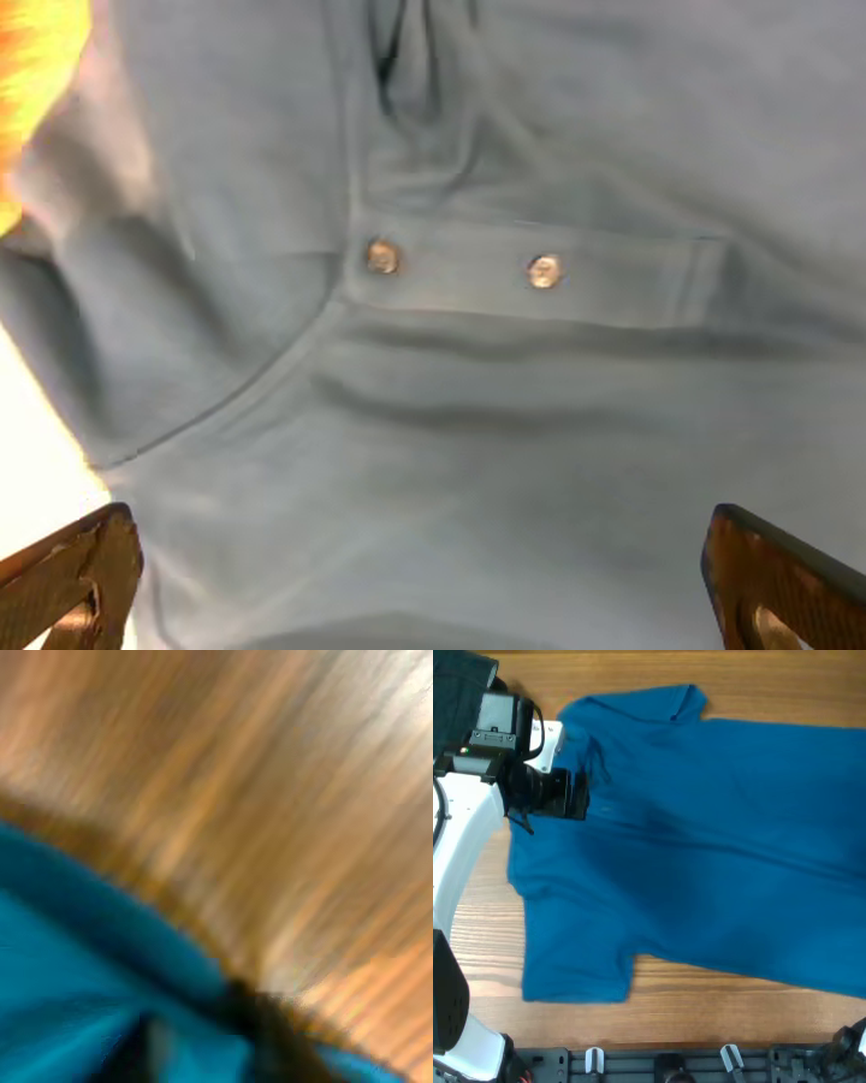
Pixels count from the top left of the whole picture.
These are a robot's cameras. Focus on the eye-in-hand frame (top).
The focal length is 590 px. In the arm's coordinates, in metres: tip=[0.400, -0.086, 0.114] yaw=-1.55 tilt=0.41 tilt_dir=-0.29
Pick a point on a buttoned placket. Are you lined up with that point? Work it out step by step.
Buttoned placket: at (534, 270)
Spot straight below the gripper: (378, 396)
Error right in the picture ≈ 0.059 m
Error up in the picture ≈ 0.047 m
Picture right, in the arm's axes = (cos(yaw), sin(yaw)) = (cos(-1.55), sin(-1.55)) = (0.021, -1.000)
Picture up, in the arm's axes = (-sin(yaw), cos(yaw)) = (1.000, 0.021)
Move = error right × picture right + error up × picture up = 0.059 × (0.021, -1.000) + 0.047 × (1.000, 0.021) = (0.048, -0.058) m
Target = tip + move = (0.400, -0.086) + (0.048, -0.058) = (0.448, -0.144) m
Length of the move = √(0.048² + (-0.058)²) = 0.075 m
Lined up (within 0.02 m)? 0.075 ≥ 0.02, so no
